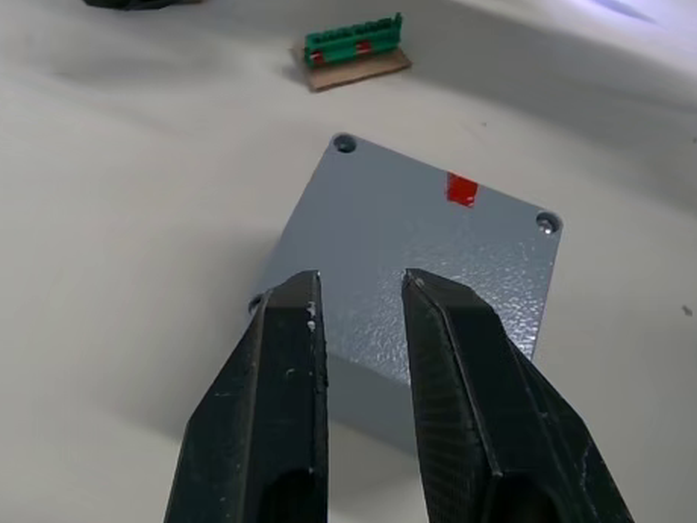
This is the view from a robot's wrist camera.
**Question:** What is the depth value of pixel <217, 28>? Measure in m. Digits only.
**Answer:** 0.272

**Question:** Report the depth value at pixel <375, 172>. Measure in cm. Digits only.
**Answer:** 17.6

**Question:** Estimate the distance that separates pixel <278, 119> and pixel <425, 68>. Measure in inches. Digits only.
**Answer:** 3.2

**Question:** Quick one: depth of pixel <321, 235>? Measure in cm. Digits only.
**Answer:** 16.2

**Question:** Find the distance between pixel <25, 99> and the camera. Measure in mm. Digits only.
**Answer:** 234

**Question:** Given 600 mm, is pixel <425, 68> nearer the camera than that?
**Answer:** yes

